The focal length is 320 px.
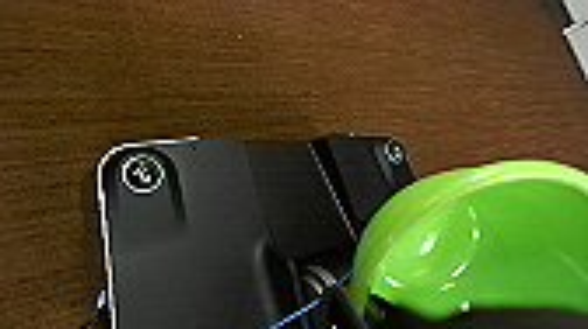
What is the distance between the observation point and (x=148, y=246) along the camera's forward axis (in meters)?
0.426

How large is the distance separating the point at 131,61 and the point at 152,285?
59.3cm

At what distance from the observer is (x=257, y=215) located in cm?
50.8

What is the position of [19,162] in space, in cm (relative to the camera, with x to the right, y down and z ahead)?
(-44.0, -0.3, 50.9)

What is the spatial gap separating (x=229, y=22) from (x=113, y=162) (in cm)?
62.0

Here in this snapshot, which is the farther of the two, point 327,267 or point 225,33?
point 225,33

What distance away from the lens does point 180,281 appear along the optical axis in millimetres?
425

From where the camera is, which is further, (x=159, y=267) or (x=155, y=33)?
(x=155, y=33)

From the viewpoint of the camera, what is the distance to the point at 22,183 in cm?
49.3

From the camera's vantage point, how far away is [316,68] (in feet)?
2.985

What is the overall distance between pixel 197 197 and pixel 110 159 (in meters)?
0.132

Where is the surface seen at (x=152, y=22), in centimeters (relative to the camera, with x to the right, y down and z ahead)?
(-38.4, -38.5, 86.1)

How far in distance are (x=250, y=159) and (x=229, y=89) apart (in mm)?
262

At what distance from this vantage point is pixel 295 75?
866 millimetres

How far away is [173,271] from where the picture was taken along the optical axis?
1.400ft

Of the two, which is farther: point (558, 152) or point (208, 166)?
point (558, 152)

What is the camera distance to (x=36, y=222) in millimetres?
475
